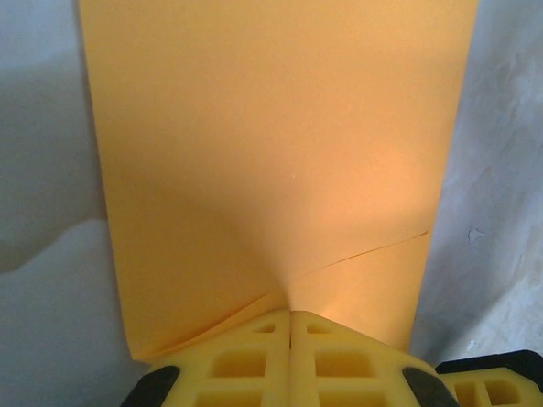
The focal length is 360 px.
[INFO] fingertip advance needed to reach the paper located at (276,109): 0.8 centimeters
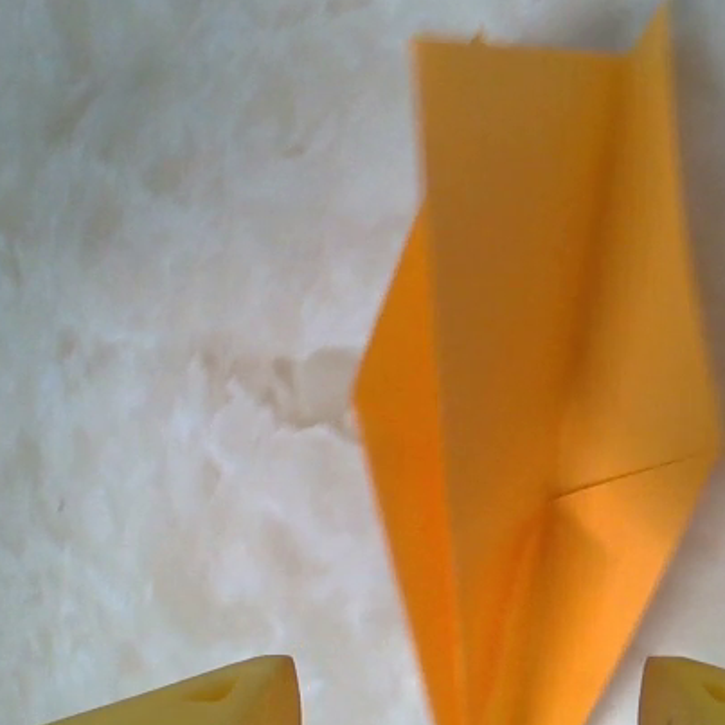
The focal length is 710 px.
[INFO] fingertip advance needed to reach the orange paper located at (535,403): 6.8 centimeters
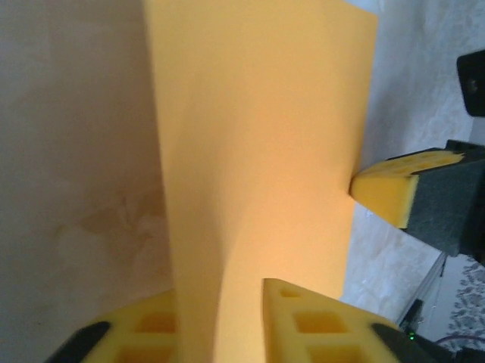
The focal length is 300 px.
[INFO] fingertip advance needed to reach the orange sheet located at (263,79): 5.3 centimeters
